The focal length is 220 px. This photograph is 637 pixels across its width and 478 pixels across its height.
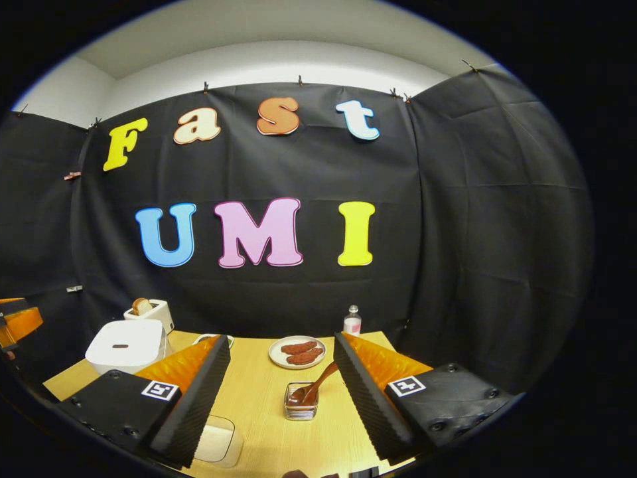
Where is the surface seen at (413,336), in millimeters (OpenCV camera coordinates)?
(499, 534, 879)

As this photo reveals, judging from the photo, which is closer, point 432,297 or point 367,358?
point 367,358

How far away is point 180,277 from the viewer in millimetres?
784

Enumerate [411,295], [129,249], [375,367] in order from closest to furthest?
[375,367] < [129,249] < [411,295]

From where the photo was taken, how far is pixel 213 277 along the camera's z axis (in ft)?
2.667

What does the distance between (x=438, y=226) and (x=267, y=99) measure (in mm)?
1081

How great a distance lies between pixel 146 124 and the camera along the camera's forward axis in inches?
26.38

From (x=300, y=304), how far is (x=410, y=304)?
55.3cm

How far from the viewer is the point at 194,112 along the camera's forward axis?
758 mm

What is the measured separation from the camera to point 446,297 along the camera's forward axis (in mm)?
783

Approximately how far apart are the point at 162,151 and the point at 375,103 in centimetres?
118.9

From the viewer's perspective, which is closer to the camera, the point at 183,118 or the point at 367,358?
the point at 367,358

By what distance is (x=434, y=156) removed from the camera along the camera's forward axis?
888 mm

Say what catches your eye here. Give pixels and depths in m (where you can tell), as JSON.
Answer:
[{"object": "cooker", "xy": [126, 346]}, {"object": "wooden table", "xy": [259, 398], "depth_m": 0.393}, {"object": "wire chopstick holder", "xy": [301, 403]}, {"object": "small bottle", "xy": [352, 321], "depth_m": 0.641}]

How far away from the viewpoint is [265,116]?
0.839 metres

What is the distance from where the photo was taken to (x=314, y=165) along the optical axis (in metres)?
0.874

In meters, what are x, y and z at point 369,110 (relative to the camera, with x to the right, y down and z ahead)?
(0.319, -0.792, 0.950)

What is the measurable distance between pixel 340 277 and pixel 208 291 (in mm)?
582
